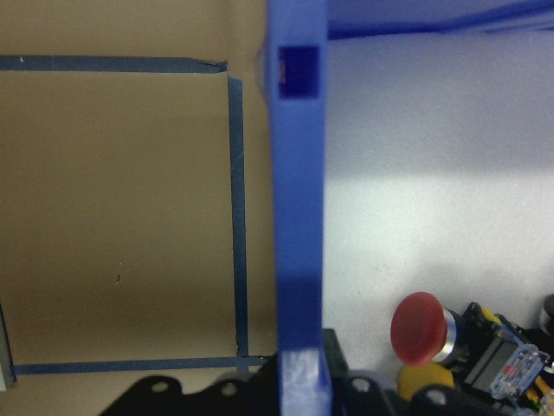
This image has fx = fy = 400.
(1) Give an estimate of the distance between the point at (190, 112) and the point at (435, 240). Use inches. A rough figure will do.
Solution: 9 inches
(2) Give an estimate of the distance between the point at (166, 97) and the point at (3, 69). Use inches. A rough figure will do.
Solution: 4 inches
(3) Give an estimate of the distance between the point at (344, 32) and the point at (483, 185). Use inches. A rough figure will do.
Solution: 6 inches
(4) is the camera less than 6 inches away from the point at (344, 32)
Return a boolean.
Solution: false
(5) What distance separates the point at (24, 258) from the camera in inches? A rough figure will do.
Solution: 12 inches
